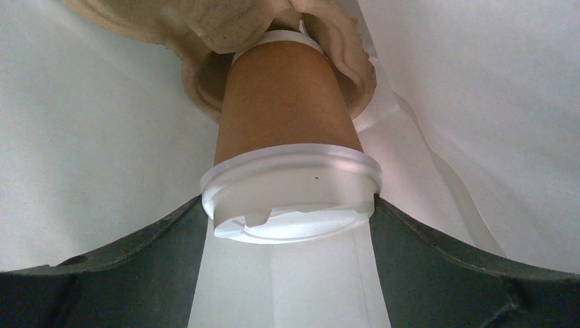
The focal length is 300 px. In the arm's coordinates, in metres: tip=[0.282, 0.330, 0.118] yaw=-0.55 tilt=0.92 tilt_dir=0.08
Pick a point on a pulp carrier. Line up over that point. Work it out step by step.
Pulp carrier: at (206, 27)
Where the gripper would land: (289, 197)
Error right in the picture ≈ 0.006 m (measured in the arm's xy plane; from this camera angle, the point appears left of the landing spot)
Error up in the picture ≈ 0.081 m
Picture right, in the arm's axes = (cos(yaw), sin(yaw)) = (cos(-0.55), sin(-0.55)) = (0.853, -0.523)
Picture up, in the arm's axes = (-sin(yaw), cos(yaw)) = (0.523, 0.853)
Move = error right × picture right + error up × picture up = 0.006 × (0.853, -0.523) + 0.081 × (0.523, 0.853) = (0.047, 0.066) m
Goal = tip + move = (0.282, 0.330) + (0.047, 0.066) = (0.329, 0.396) m
Length of the move = √(0.047² + 0.066²) = 0.081 m
Already lined up (within 0.02 m)? 0.081 ≥ 0.02, so no
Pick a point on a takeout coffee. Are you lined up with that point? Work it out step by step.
Takeout coffee: at (284, 117)
Where the gripper would land: (289, 197)
Error right in the picture ≈ -0.005 m
Error up in the picture ≈ 0.043 m
Picture right, in the arm's axes = (cos(yaw), sin(yaw)) = (cos(-0.55), sin(-0.55)) = (0.853, -0.523)
Picture up, in the arm's axes = (-sin(yaw), cos(yaw)) = (0.523, 0.853)
Move = error right × picture right + error up × picture up = -0.005 × (0.853, -0.523) + 0.043 × (0.523, 0.853) = (0.018, 0.039) m
Goal = tip + move = (0.282, 0.330) + (0.018, 0.039) = (0.300, 0.369) m
Length of the move = √(0.018² + 0.039²) = 0.043 m
Lined up (within 0.02 m)? 0.043 ≥ 0.02, so no
